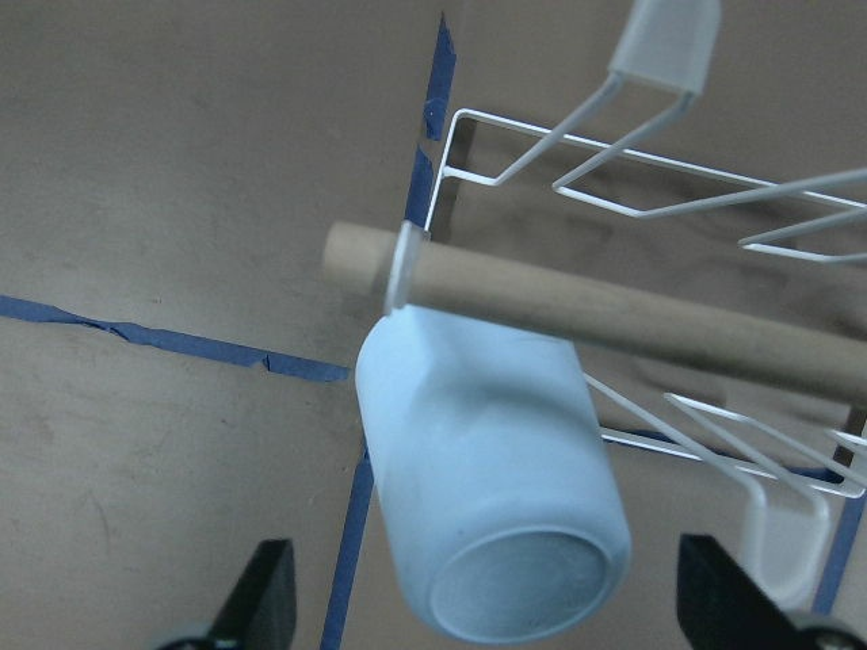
### If I'm looking through this camera, how far away is the IKEA cup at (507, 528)?
A. 23 cm
B. 9 cm
C. 14 cm
D. 5 cm
C. 14 cm

